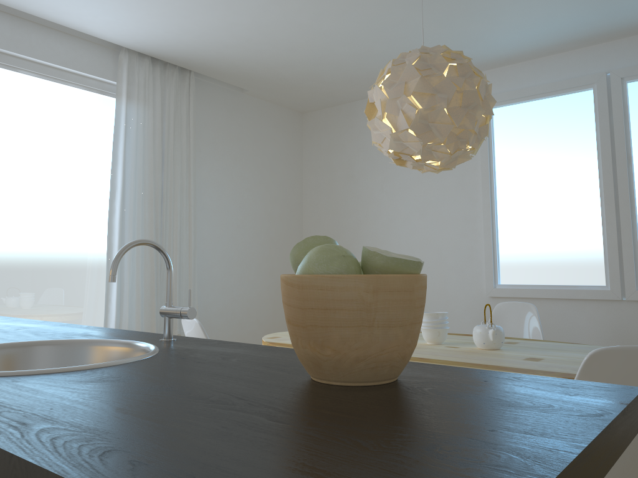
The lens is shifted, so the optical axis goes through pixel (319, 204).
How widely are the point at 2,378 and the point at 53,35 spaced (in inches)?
136

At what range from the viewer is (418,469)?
0.41 meters

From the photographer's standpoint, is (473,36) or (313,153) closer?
(473,36)

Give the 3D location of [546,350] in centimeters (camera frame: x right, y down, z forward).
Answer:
(106, 68, 256)

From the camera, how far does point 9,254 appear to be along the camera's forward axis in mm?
3423

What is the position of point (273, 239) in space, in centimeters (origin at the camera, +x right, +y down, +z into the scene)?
(-42, 33, 516)

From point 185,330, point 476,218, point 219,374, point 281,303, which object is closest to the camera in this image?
point 219,374

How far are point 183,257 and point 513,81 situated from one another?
9.54ft

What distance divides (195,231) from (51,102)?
1.39 m

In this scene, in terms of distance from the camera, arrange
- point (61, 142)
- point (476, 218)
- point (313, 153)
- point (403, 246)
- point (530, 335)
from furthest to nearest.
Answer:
point (313, 153) > point (403, 246) > point (476, 218) > point (61, 142) > point (530, 335)

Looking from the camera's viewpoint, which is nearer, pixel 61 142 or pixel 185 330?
pixel 185 330

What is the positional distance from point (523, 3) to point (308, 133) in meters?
2.67

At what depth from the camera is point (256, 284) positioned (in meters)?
4.94

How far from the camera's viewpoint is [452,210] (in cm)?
452

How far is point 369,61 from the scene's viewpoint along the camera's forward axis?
4261 millimetres

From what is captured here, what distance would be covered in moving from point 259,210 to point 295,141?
88 centimetres

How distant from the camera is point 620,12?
11.4 feet

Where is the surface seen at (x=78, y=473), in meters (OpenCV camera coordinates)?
(-0.17, 0.20, 0.40)

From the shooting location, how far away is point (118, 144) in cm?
394

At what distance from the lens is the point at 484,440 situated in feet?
1.56

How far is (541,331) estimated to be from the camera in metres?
3.31

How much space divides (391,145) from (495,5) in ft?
4.53

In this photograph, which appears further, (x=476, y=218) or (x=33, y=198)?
(x=476, y=218)
